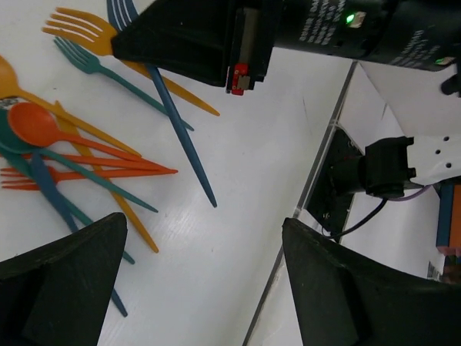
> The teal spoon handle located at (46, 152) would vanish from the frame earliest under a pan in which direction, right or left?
right
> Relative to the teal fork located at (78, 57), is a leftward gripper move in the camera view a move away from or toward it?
toward
